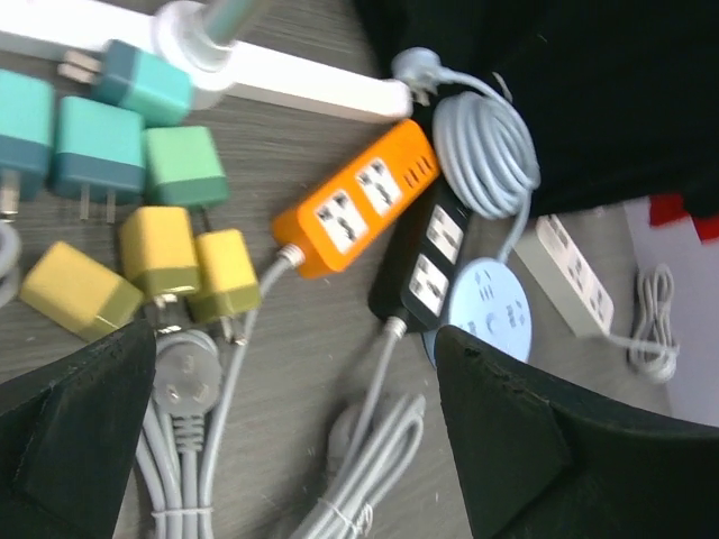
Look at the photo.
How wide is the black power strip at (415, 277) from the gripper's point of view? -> It measures about 0.057 m.
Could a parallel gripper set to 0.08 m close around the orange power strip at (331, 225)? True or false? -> True
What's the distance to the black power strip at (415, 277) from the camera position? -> Close to 0.351 m.
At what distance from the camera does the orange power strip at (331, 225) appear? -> About 0.314 m.
